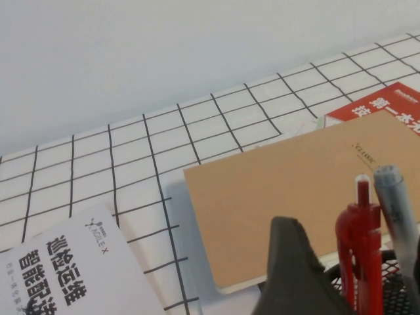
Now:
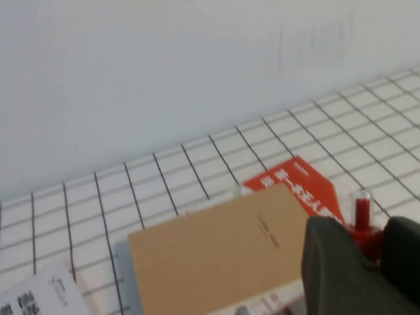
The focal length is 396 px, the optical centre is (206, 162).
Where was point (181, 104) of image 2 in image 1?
[246, 26]
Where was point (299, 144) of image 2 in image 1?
[394, 75]
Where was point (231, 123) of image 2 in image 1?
[304, 59]
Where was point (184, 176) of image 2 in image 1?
[248, 113]
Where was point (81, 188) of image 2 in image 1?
[127, 130]
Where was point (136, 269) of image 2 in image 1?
[196, 206]
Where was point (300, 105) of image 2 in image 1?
[391, 36]
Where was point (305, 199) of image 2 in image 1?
[418, 127]
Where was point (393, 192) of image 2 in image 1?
out of view
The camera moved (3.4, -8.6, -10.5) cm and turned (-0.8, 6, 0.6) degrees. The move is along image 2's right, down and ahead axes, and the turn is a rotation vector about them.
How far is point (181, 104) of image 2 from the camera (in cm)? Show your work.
Same point in image 1: (246, 26)
Lens distortion: small
With the camera's turn undone = (246, 26) rotated by (0.8, -6, -0.6) degrees = (203, 20)
Shift in y = 20 - 104 = -84 px
Pixels from centre = 20 - 162 = -142 px
Depth = (focal length · move down - pixels from centre · move ahead) / shift = (396 · (-8.6) - (-142) · (-10.5)) / (-84) = (-3405.6 - 1491) / (-84) = -4896.6 / (-84) = 58.3 cm
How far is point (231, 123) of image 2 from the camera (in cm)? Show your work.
Same point in image 1: (304, 59)
Lens distortion: small
With the camera's turn undone = (304, 59) rotated by (0.8, -6, -0.6) degrees = (260, 54)
Shift in y = 54 - 123 = -69 px
Pixels from centre = 54 - 162 = -108 px
Depth = (focal length · move down - pixels from centre · move ahead) / shift = (396 · (-8.6) - (-108) · (-10.5)) / (-69) = (-3405.6 - 1134) / (-69) = -4539.6 / (-69) = 65.8 cm
